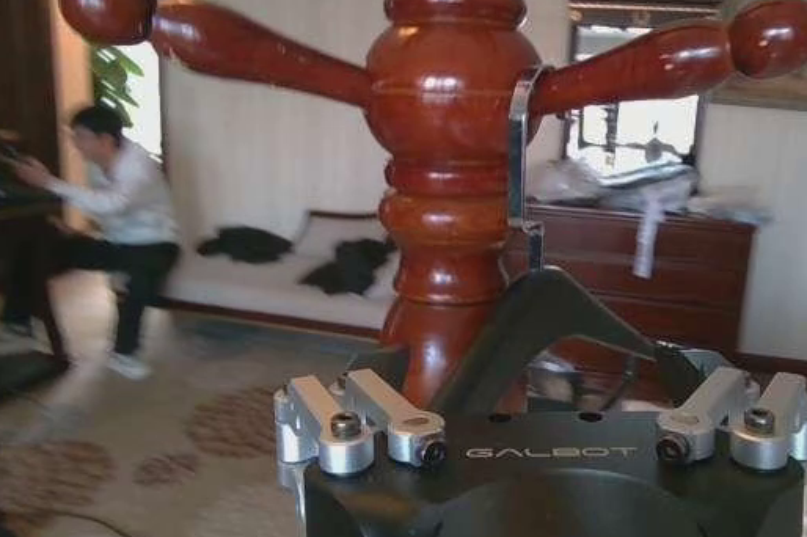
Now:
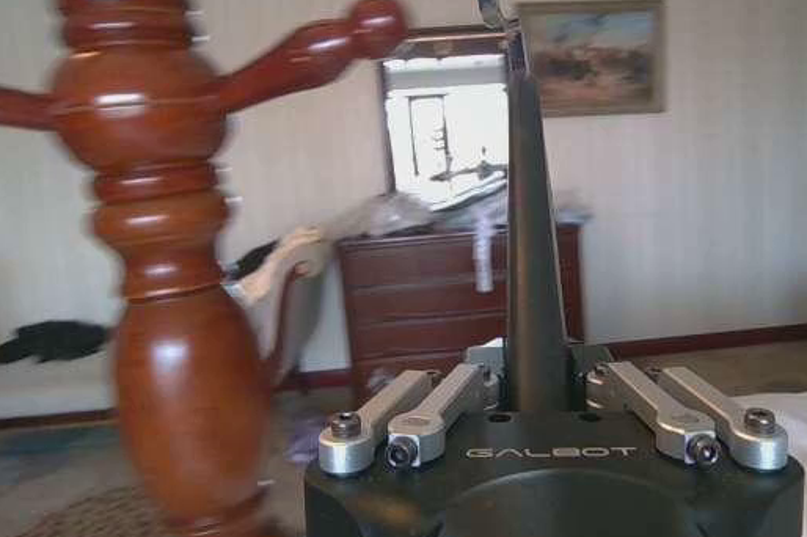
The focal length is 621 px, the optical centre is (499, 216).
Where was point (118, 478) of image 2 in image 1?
[280, 377]
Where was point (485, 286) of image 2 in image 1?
[642, 271]
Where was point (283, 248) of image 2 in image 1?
hidden
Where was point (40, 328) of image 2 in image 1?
[239, 233]
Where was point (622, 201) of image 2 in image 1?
out of view
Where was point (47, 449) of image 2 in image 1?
[229, 338]
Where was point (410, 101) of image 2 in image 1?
hidden
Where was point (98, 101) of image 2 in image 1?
[419, 84]
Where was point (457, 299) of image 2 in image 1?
[611, 279]
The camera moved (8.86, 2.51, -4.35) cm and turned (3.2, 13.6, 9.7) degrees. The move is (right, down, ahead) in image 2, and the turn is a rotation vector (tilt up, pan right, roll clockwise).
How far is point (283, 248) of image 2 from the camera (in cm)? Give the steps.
Match in image 1: hidden, so can't triangulate
Depth ≈ 273.9 cm
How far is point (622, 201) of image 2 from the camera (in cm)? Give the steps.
Match in image 1: out of view, so can't triangulate
Depth ≈ 350.8 cm
